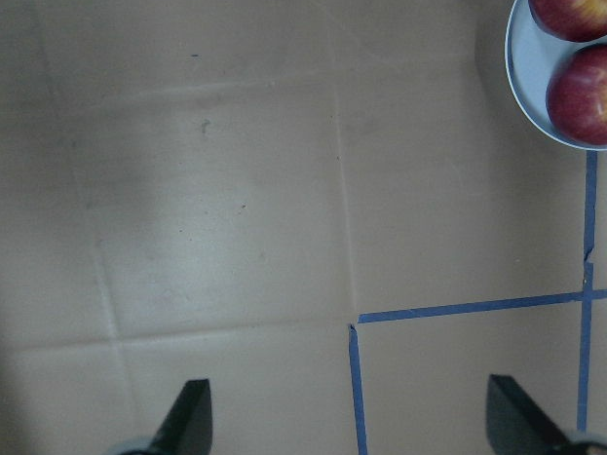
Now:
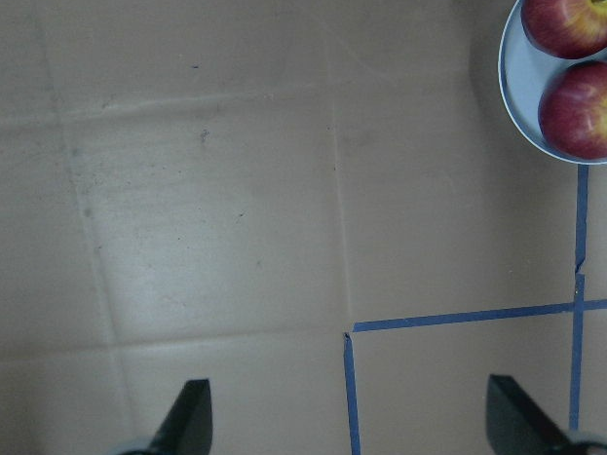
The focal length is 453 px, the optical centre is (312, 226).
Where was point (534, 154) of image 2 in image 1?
[541, 141]
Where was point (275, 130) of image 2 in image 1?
[277, 119]
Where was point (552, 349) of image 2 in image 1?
[561, 339]
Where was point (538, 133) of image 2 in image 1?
[546, 119]
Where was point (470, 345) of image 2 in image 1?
[476, 336]
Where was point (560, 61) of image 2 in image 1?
[568, 45]
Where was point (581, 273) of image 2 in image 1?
[589, 261]
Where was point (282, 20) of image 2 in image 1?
[282, 6]
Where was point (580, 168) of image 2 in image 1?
[588, 154]
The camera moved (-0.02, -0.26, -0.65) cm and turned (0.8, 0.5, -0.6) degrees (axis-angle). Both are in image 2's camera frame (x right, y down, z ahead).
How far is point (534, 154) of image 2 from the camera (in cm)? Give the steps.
In image 1: (541, 141)
Lens distortion: small
Without the rotation = (541, 141) rotated by (-0.8, -0.5, 0.6) degrees = (536, 150)
Shift in y = 150 - 154 = -4 px, too small to triangulate
Estimated depth ≈ 42.5 cm
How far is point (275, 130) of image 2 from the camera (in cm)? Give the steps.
In image 1: (277, 119)
Lens distortion: small
Without the rotation = (277, 119) rotated by (-0.8, -0.5, 0.6) degrees = (274, 125)
Shift in y = 125 - 130 = -5 px, too small to triangulate
Estimated depth ≈ 42.1 cm
